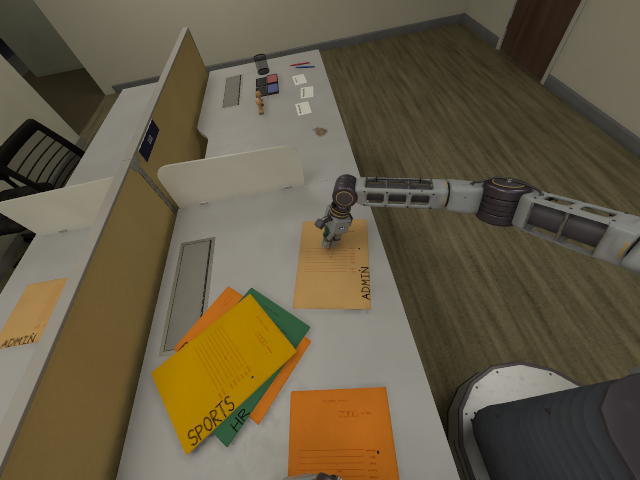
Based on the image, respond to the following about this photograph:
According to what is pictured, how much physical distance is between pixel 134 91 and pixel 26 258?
4.642 feet

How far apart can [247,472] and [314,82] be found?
1.863 m

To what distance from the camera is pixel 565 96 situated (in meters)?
2.442

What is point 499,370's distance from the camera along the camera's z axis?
1123mm

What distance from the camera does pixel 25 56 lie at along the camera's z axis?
436.3 centimetres

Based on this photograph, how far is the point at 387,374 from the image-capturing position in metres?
0.729

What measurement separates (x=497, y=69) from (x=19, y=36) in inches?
263.36

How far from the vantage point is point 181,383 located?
768 millimetres

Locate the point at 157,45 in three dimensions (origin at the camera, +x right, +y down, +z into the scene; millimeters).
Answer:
(-2051, -2455, 3460)

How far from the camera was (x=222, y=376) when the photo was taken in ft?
2.507

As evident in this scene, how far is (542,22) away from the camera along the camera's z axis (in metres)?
2.547

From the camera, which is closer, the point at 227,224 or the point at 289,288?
the point at 289,288

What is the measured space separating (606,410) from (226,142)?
5.277 ft

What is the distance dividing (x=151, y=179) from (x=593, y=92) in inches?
127.36

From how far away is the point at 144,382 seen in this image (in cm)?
79.8

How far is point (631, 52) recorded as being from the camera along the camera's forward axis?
1.919 meters

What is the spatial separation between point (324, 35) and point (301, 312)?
4.016 metres

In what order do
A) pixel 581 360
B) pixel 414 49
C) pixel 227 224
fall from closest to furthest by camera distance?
1. pixel 227 224
2. pixel 581 360
3. pixel 414 49

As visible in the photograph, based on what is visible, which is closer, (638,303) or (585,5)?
(638,303)

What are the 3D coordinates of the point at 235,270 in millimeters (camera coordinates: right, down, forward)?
(-302, 109, 981)

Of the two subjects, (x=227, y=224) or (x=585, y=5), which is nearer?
(x=227, y=224)

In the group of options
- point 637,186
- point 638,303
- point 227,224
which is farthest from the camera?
point 637,186

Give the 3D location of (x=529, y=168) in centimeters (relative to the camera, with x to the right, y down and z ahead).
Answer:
(157.8, -53.8, 206.4)
